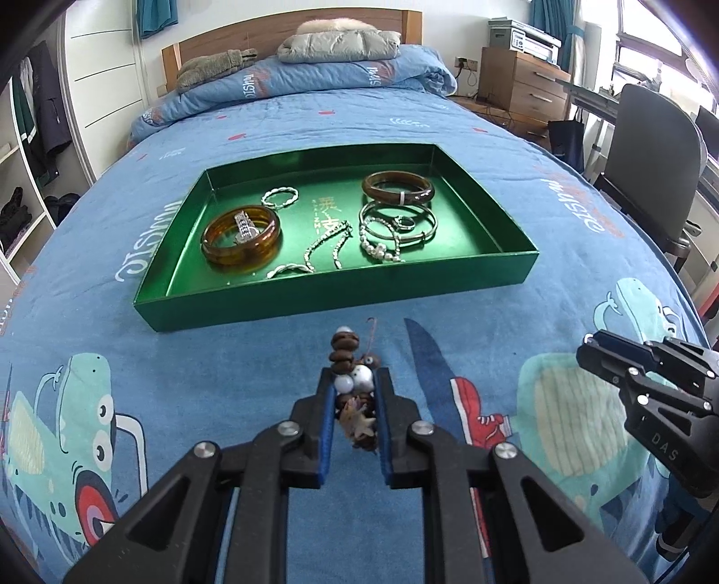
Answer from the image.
Operator: Which lies at the greater depth: pixel [483, 287] or pixel [360, 502]?
A: pixel [483, 287] B: pixel [360, 502]
Robot: A: pixel [483, 287]
Operator: Which lies at the greater depth: pixel [483, 288] or pixel [258, 87]?
A: pixel [258, 87] B: pixel [483, 288]
Robot: A: pixel [258, 87]
Operator: Which lies at the greater depth: pixel [313, 253] or pixel [250, 189]?
A: pixel [250, 189] B: pixel [313, 253]
Robot: A: pixel [250, 189]
